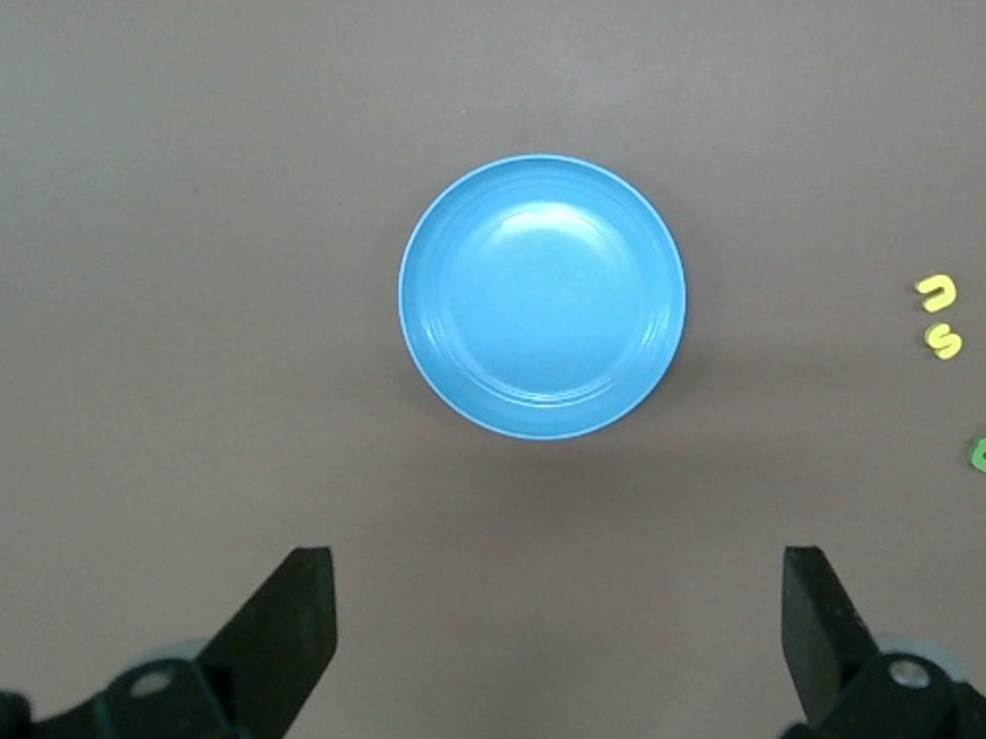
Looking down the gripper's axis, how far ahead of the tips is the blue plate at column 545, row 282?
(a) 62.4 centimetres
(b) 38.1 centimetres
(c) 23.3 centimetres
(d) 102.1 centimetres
b
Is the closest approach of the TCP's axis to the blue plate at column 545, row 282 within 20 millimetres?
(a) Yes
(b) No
b
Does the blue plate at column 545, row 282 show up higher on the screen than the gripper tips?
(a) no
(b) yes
b
